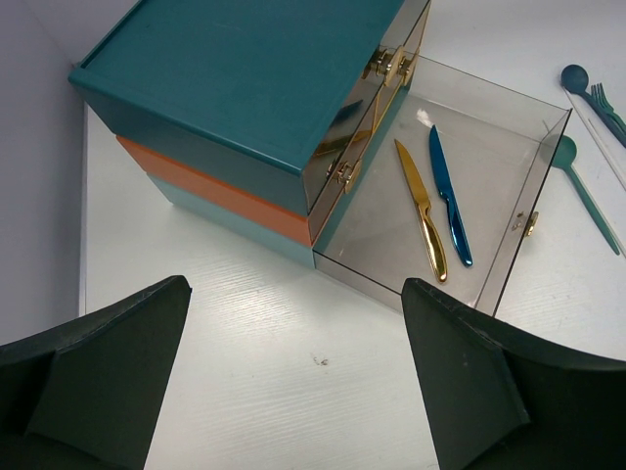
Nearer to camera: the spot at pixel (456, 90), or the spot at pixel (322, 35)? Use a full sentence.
Of the two, the spot at pixel (456, 90) and the spot at pixel (322, 35), the one nearest the camera is the spot at pixel (322, 35).
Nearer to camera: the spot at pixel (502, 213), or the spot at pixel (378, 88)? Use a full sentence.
Of the two, the spot at pixel (502, 213) and the spot at pixel (378, 88), the one nearest the camera is the spot at pixel (378, 88).
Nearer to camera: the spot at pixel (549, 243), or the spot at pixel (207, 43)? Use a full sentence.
Of the two, the spot at pixel (549, 243) and the spot at pixel (207, 43), the one nearest the camera is the spot at pixel (207, 43).
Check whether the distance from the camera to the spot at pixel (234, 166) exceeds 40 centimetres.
No.
